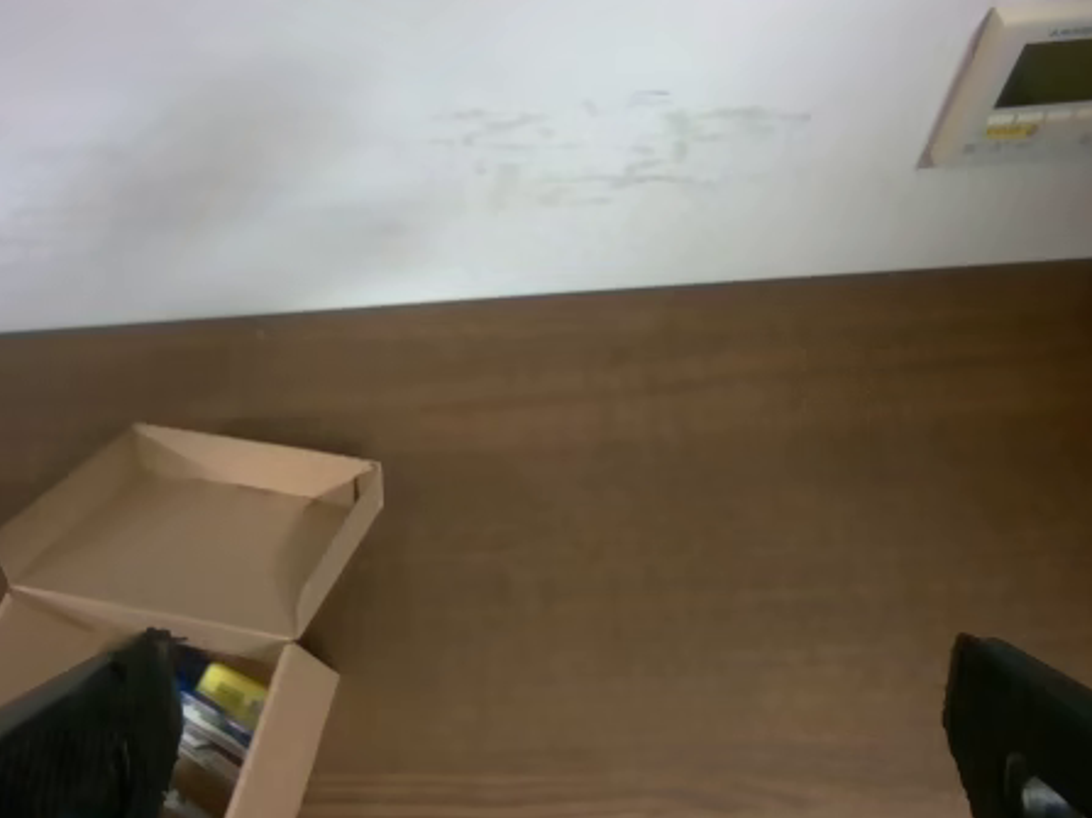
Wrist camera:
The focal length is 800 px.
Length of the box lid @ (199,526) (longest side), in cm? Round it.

21 centimeters.

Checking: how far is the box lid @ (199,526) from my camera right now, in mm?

553 millimeters.

